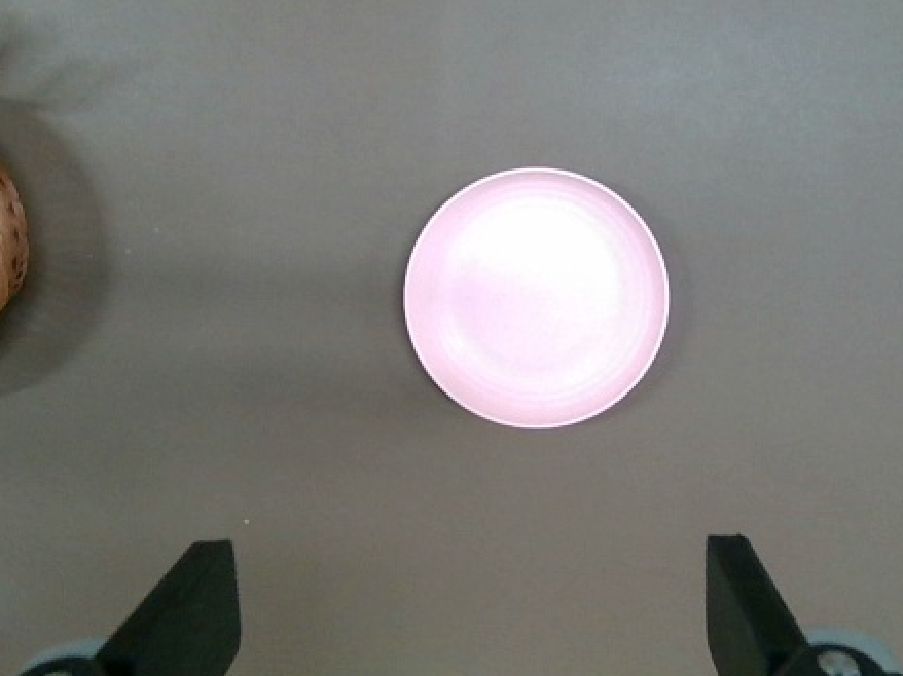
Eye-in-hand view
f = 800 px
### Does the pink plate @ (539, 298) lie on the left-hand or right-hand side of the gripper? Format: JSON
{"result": "right"}

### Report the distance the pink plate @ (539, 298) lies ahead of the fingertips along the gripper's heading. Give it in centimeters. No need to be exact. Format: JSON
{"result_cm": 45}

